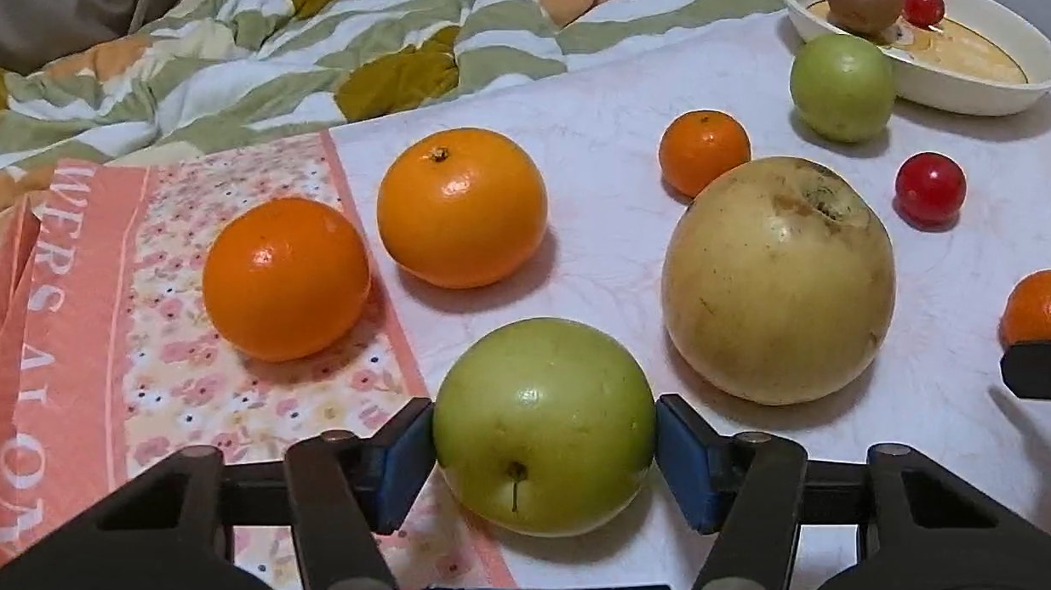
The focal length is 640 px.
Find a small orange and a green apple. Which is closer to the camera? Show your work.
Small orange: pixel (288, 271), depth ≈ 18.6 cm
Green apple: pixel (544, 417), depth ≈ 12.7 cm
Comparison: 12.7 < 18.6
Answer: green apple
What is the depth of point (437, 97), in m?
0.664
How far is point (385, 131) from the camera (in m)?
0.312
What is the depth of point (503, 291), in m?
0.224
